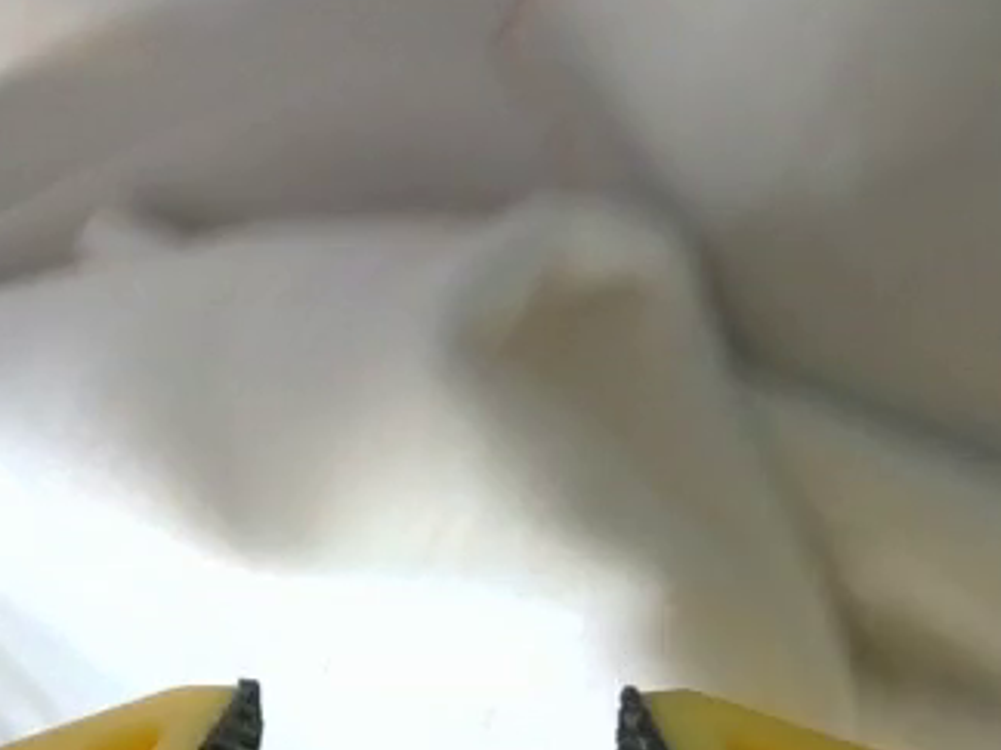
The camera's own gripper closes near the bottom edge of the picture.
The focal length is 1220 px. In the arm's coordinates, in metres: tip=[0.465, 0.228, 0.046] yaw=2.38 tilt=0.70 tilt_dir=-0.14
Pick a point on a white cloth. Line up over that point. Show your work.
White cloth: at (446, 479)
Where the gripper would land: (540, 602)
Gap right in the image ≈ -0.010 m
Gap up in the image ≈ 0.009 m
Image right, in the arm's axes = (cos(yaw), sin(yaw)) = (cos(2.38), sin(2.38)) = (-0.724, 0.690)
Image up, in the arm's axes = (-sin(yaw), cos(yaw)) = (-0.690, -0.724)
Move = gap right × image right + gap up × image up = -0.010 × (-0.724, 0.690) + 0.009 × (-0.690, -0.724) = (0.001, -0.013) m
Target = tip + move = (0.465, 0.228) + (0.001, -0.013) = (0.466, 0.215) m
Length of the move = √(0.001² + (-0.013)²) = 0.013 m
Already lined up (within 0.02 m)? 0.013 < 0.02, so yes
